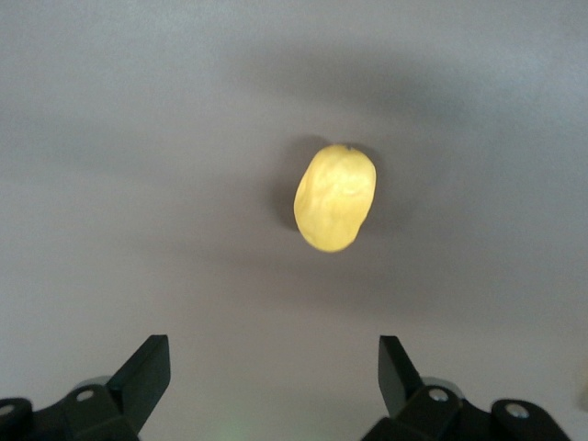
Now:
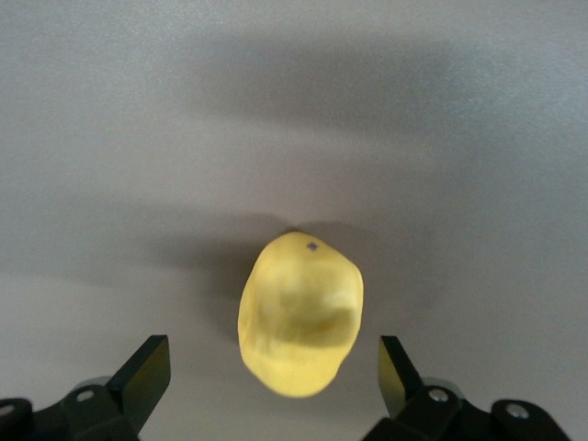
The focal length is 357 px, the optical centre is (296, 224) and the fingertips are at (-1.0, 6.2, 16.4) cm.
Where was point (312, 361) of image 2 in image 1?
[342, 220]
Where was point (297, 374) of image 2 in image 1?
[332, 230]
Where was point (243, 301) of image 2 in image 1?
[300, 189]
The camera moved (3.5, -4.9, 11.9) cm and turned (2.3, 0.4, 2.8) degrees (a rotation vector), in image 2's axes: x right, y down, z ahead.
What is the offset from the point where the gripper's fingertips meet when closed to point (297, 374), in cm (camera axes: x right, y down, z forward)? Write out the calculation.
In image 1: (332, 230)
Lens distortion: small
Without the rotation = (332, 230) rotated by (-2.3, -0.4, -2.8) degrees = (330, 243)
Shift in y = 243 - 374 = -131 px
Pixels from centre = 243 - 224 = 19 px
Depth = (focal length · move down - pixels from centre · move ahead) / shift = (357 · (-4.9) - 19 · 11.9) / (-131) = (-1749.3 - 226.1) / (-131) = -1975.4 / (-131) = 15.1 cm
Right of the camera = (x - centre x) · depth / focal length = (297 - 296) · 15.1 / 357 = 0.0 cm
Down from the camera = (y - centre y) · depth / focal length = (374 - 224) · 15.1 / 357 = 6.3 cm
Offset = (right, down, depth) - fingertips = (0.0, 6.3, 15.1) - (-1.0, 6.2, 16.4) = (1.0, 0.1, -1.3) cm
Would the fingertips close on that exact spot? yes
